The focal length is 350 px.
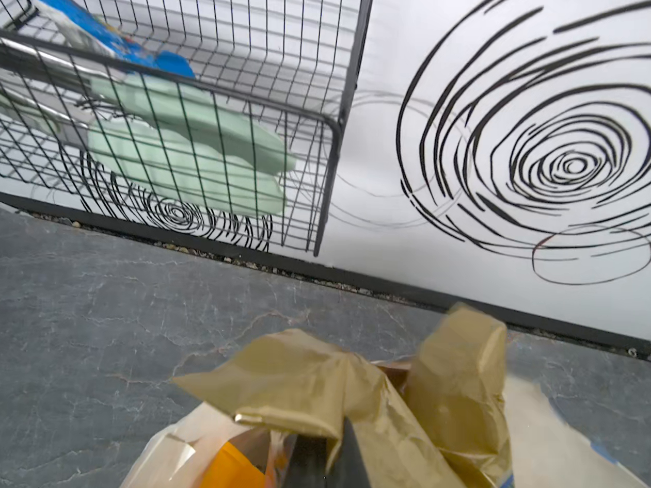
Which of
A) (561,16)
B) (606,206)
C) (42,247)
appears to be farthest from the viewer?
(42,247)

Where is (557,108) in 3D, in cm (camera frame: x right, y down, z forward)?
(19.7, -10.8, 29.3)

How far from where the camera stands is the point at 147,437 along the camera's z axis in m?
0.390

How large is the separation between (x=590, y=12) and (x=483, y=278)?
1.060 feet

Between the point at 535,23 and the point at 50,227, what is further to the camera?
the point at 50,227

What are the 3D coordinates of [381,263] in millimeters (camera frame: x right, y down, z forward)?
(83, 27, 517)

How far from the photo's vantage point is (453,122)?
0.325m

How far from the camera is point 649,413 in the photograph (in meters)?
0.452

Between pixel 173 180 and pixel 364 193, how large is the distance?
0.940 ft

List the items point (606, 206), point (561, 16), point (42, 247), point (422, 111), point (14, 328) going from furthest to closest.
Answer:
point (42, 247) > point (14, 328) > point (606, 206) > point (422, 111) > point (561, 16)

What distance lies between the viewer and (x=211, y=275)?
1.639 ft

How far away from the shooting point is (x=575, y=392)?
458 millimetres

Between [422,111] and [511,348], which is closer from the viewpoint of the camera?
[422,111]

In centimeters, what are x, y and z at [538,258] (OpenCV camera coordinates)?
(27.0, 1.7, 44.2)

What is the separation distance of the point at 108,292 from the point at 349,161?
1.200 feet

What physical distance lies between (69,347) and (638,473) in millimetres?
703

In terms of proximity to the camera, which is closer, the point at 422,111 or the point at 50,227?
the point at 422,111

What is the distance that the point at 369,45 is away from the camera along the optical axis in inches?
11.28

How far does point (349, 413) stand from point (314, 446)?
0.058 ft

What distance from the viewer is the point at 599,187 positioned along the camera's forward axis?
345 millimetres

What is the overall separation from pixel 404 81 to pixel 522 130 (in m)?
0.117

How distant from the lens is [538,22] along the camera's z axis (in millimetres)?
248

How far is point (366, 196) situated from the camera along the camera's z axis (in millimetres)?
427
